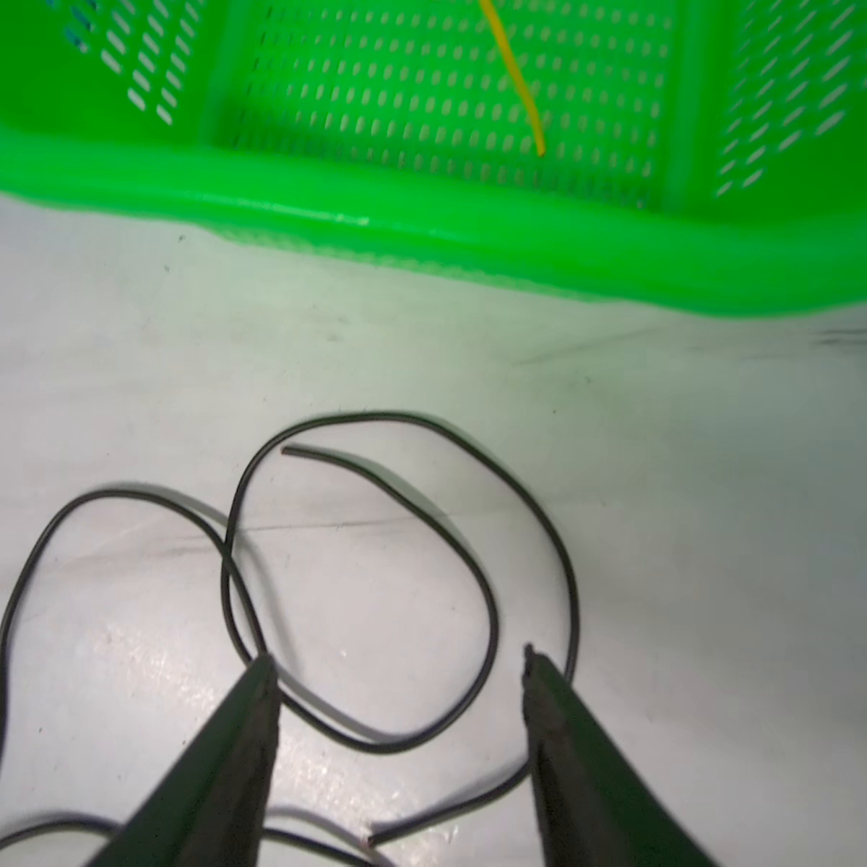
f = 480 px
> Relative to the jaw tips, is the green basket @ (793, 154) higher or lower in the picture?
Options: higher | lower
higher
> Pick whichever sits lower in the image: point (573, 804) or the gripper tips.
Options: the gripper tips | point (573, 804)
point (573, 804)
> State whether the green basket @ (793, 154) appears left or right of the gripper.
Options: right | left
right
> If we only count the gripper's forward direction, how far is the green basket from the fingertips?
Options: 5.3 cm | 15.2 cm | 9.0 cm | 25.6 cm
9.0 cm
